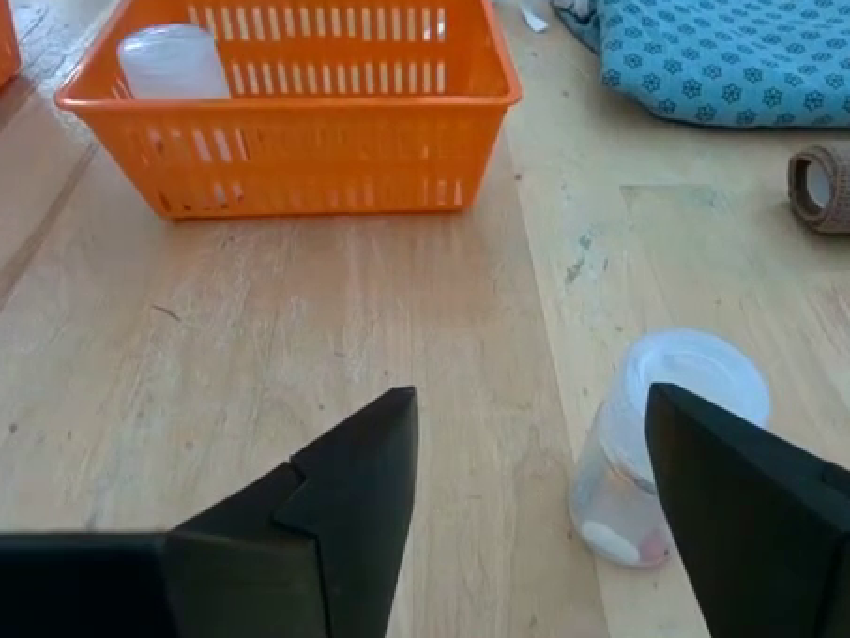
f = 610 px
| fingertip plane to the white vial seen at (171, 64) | 12.3 cm. |
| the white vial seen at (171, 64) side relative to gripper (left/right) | Left. |
